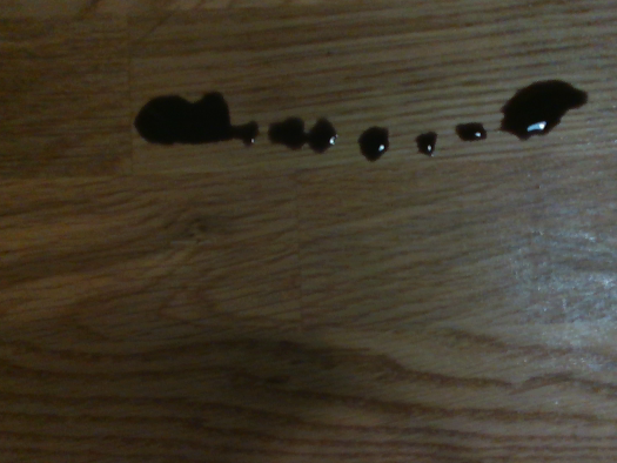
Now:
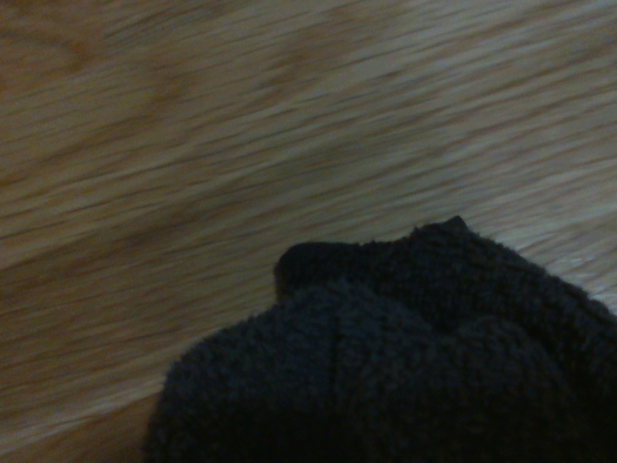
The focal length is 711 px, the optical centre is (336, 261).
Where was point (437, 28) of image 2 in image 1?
out of view
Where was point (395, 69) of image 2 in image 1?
out of view
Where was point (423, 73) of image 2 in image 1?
out of view
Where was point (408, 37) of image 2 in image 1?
out of view
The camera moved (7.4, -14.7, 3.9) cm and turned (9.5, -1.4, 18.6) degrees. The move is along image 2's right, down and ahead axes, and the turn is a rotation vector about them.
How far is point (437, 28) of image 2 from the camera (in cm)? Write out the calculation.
In image 1: out of view, so can't triangulate
Estimated depth ≈ 20.4 cm
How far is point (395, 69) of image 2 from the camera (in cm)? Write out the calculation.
In image 1: out of view, so can't triangulate
Estimated depth ≈ 20.2 cm
